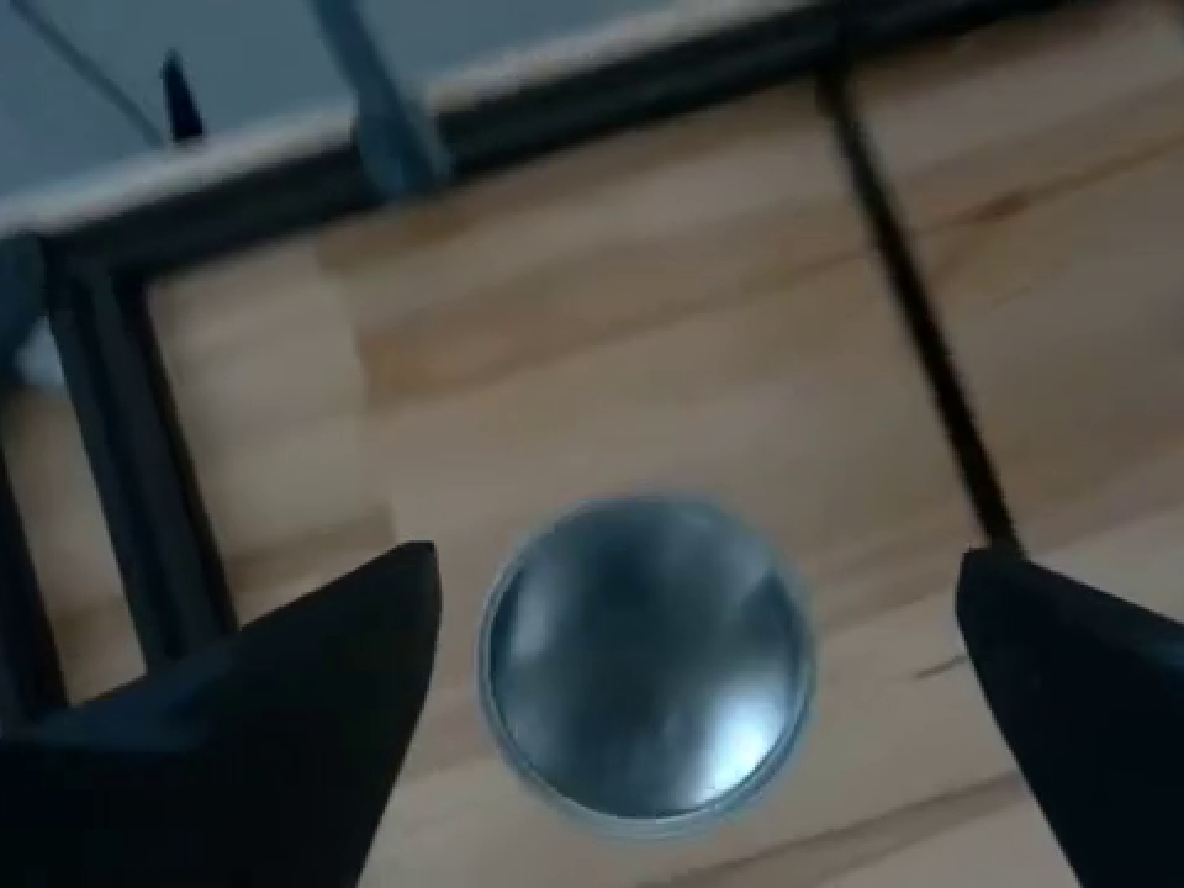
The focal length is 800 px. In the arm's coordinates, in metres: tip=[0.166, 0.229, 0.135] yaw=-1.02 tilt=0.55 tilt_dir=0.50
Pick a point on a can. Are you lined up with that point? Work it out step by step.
Can: at (642, 647)
Spot straight below the gripper: (684, 597)
Gap right in the image ~ -0.009 m
Gap up in the image ~ -0.010 m
Image right, in the arm's axes = (cos(yaw), sin(yaw)) = (cos(-1.02), sin(-1.02)) = (0.523, -0.852)
Image up, in the arm's axes = (-sin(yaw), cos(yaw)) = (0.852, 0.523)
Move = gap right * image right + gap up * image up = -0.009 * (0.523, -0.852) + (-0.010) * (0.852, 0.523) = (-0.013, 0.002) m
Goal = tip + move = (0.166, 0.229) + (-0.013, 0.002) = (0.153, 0.231) m
Distance to move = sqrt((-0.013)**2 + 0.002**2) = 0.013 m
Lined up (within 0.02 m)? 0.013 < 0.02, so yes
